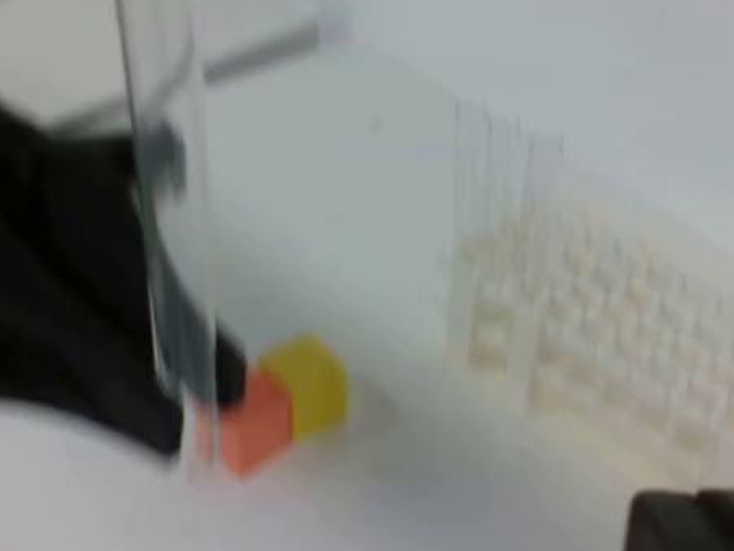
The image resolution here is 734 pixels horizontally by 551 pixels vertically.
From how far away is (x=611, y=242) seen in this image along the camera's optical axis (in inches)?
24.30

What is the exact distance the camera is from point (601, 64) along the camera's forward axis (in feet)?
2.402

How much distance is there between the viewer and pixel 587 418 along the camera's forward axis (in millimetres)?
533

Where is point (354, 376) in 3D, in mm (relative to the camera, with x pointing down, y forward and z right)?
(61, 589, -8)

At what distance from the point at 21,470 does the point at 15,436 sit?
2.8 centimetres

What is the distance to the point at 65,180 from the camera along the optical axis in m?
0.280

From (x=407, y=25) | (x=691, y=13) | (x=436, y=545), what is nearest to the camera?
(x=436, y=545)

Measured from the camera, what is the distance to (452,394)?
0.578m

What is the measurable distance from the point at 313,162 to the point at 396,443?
30.9 cm

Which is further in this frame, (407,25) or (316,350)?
(407,25)

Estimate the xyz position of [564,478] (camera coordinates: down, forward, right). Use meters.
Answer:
(0.108, 0.529, 0.104)

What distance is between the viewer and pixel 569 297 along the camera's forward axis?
55.1 cm

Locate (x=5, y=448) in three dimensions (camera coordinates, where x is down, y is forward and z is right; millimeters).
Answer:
(97, 540, -203)

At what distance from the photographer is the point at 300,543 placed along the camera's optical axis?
1.615 feet

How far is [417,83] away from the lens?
0.892 m

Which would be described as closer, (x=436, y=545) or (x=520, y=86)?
(x=436, y=545)

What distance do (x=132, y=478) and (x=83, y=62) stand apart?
1.776ft

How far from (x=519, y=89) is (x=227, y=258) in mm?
290

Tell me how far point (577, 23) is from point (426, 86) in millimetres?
181

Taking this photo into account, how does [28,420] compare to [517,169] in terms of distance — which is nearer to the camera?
[28,420]

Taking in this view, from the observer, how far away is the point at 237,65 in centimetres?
95.0

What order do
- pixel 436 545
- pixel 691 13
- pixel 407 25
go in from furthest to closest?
pixel 407 25
pixel 691 13
pixel 436 545

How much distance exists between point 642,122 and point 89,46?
541 millimetres
